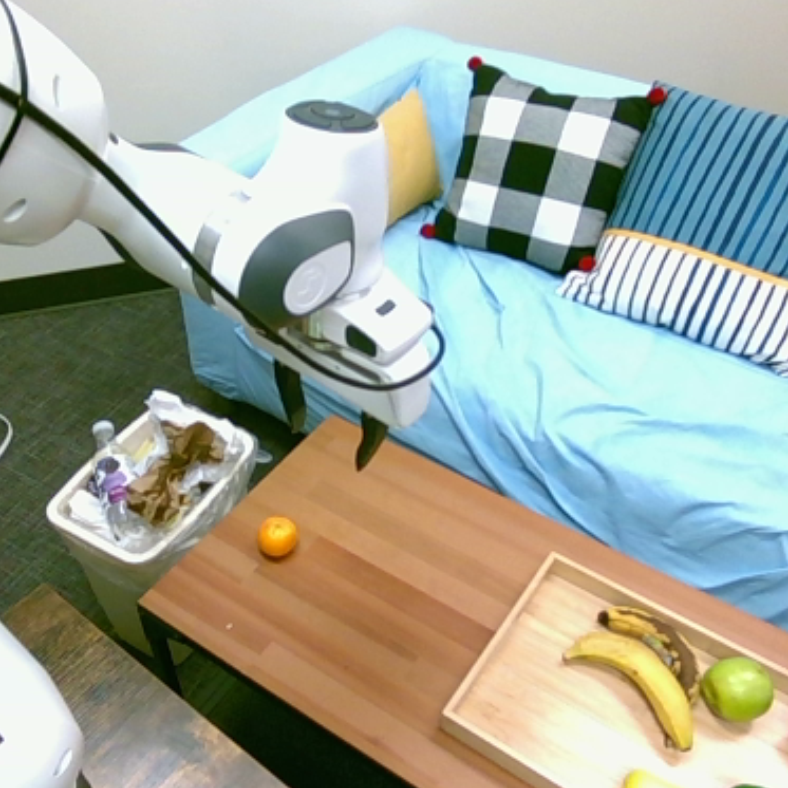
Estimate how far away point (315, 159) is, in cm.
60.2
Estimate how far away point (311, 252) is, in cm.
59.1
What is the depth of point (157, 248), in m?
0.63
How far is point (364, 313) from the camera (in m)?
0.70
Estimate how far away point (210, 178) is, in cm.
63.8
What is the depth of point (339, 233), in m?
0.61
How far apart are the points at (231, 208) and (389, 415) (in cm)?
24.3
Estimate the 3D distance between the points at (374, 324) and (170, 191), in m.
0.19
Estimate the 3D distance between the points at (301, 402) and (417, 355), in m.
0.18
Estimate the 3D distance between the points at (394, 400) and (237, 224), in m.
0.22
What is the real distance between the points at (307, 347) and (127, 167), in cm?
38.5
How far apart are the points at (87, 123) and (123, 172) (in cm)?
3.0
